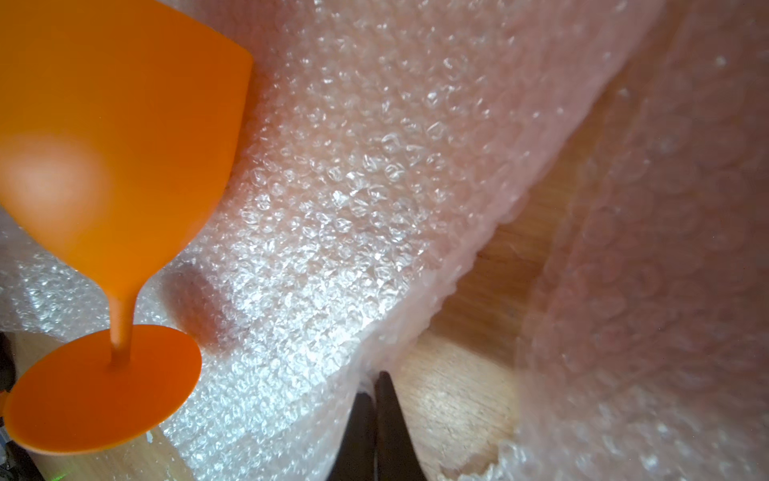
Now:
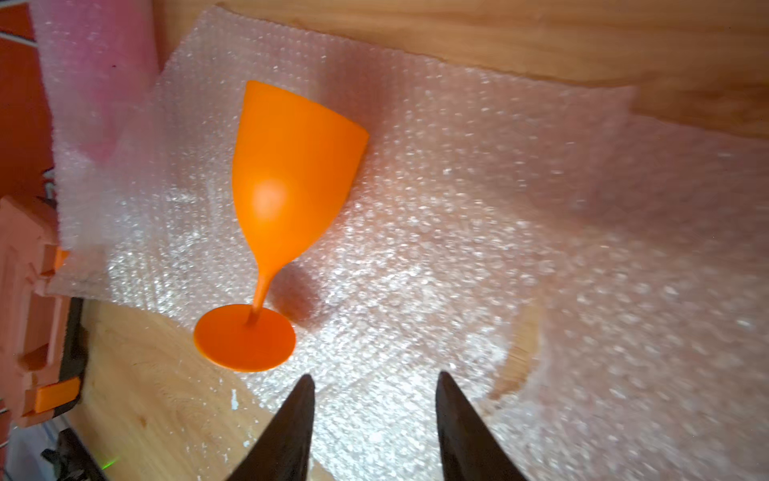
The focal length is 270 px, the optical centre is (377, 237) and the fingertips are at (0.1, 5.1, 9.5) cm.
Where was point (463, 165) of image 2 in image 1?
[412, 92]
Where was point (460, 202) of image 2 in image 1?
[411, 161]
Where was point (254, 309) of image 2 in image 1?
[117, 345]
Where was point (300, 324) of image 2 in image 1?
[209, 349]
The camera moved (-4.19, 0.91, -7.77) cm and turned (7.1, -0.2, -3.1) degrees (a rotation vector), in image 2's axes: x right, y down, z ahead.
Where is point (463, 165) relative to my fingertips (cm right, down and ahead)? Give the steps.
In image 1: (412, 92)
Lens distortion: small
Corrected for the turn = (412, 92) rotated by (-7.1, 0.2, 3.1) degrees = (417, 135)
Shift in x = 417 − 463 = -46 px
Pixels from centre = 417 − 377 = 40 px
Depth = (focal length × move right − pixels from centre × move ahead) / shift = (270 × (-4.19) − 40 × (-7.77)) / (-46) = (-1131.3 − (-310.8)) / (-46) = -820.5 / (-46) = 17.8 cm
Right of the camera ≈ 5.6 cm
Down from the camera ≈ -4.4 cm
Offset = (right, down, depth) − fingertips = (5.6, -4.4, 17.8) − (0.1, 5.1, 9.5) = (5.5, -9.5, 8.3) cm
Would the fingertips close on that exact spot? no
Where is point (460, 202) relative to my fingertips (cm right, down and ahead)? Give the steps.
In image 1: (411, 161)
Lens distortion: small
Corrected for the turn = (411, 161) rotated by (-7.1, 0.2, 3.1) degrees = (414, 198)
Shift in x = 414 − 460 = -46 px
Pixels from centre = 414 − 377 = 37 px
Depth = (focal length × move right − pixels from centre × move ahead) / shift = (270 × (-4.19) − 37 × (-7.77)) / (-46) = (-1131.3 − (-287.49)) / (-46) = -843.81 / (-46) = 18.3 cm
Right of the camera ≈ 5.6 cm
Down from the camera ≈ -2.2 cm
Offset = (right, down, depth) − fingertips = (5.6, -2.2, 18.3) − (0.1, 5.1, 9.5) = (5.5, -7.3, 8.8) cm
Would the fingertips close on that exact spot? no
